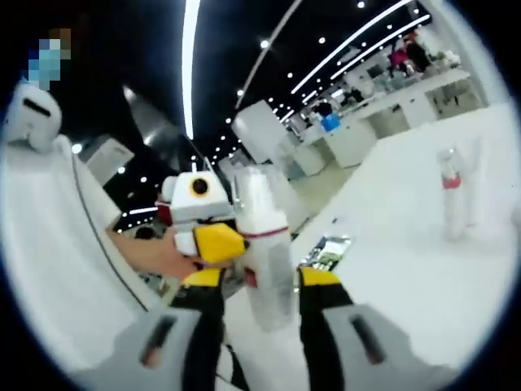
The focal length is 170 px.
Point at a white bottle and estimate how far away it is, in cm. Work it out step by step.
Location: (263, 223)
Edge pixels: (247, 251), (289, 245)
Size in the image = sqrt((289 - 247)^2 + (251 - 245)^2) = 42 px
Actual size ≈ 2.4 cm
Depth = focal length * actual size / size in the image = 170 * 2.4 / 42 = 9.7 cm
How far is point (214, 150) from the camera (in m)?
5.339
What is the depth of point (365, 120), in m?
2.108
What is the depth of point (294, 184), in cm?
424.1
